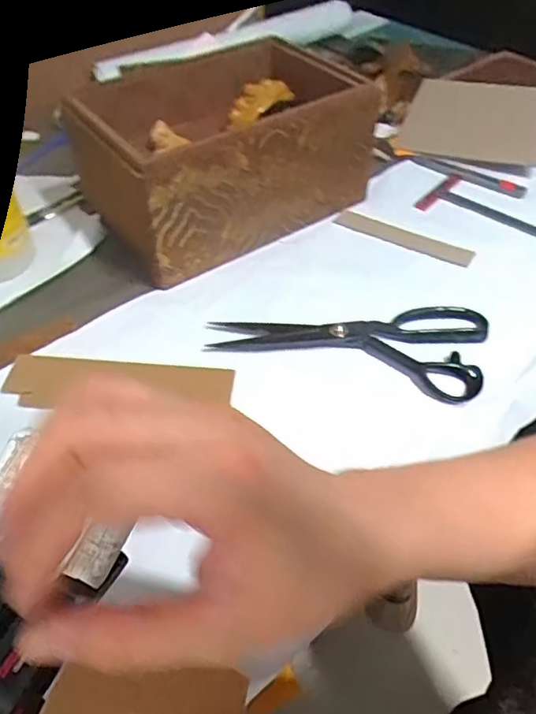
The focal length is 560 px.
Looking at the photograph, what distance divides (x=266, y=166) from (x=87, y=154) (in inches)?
6.85

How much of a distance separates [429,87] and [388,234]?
35.8cm

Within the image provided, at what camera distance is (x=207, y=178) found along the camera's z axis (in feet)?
1.646

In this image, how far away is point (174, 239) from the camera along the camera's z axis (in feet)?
1.731

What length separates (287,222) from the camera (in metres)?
0.604

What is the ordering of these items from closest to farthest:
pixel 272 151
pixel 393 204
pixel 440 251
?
1. pixel 272 151
2. pixel 440 251
3. pixel 393 204

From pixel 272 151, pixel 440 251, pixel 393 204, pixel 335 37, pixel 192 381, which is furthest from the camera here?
pixel 335 37

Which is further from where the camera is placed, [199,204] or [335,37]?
[335,37]

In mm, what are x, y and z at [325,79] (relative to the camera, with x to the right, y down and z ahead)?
(63, -302, 611)

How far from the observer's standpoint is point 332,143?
1.857 ft

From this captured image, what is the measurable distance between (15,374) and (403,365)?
0.331 m

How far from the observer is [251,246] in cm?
60.0

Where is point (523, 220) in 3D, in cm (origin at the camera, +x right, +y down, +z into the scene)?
(29.6, -15.8, 65.0)

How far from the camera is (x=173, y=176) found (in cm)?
48.5

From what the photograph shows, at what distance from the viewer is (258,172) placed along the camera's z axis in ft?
1.759

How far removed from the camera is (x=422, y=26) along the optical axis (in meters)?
1.044

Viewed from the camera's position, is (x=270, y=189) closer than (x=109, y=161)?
No

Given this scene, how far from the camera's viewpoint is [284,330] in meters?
0.507

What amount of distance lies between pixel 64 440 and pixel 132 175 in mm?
354

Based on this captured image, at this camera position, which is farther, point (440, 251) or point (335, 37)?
point (335, 37)

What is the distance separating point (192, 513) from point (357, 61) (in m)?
0.974

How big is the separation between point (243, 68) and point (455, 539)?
0.565 meters

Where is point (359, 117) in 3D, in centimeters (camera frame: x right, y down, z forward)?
(9.7, -25.3, 59.1)
